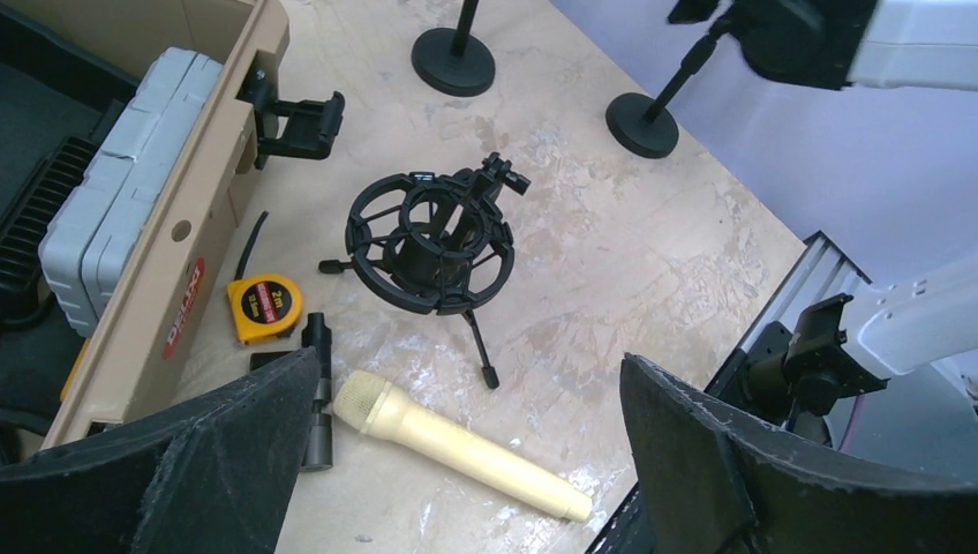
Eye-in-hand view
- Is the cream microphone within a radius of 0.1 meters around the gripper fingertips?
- nope
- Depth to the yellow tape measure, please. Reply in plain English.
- 0.417 meters.
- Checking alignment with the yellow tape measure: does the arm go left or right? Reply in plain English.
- The answer is left.
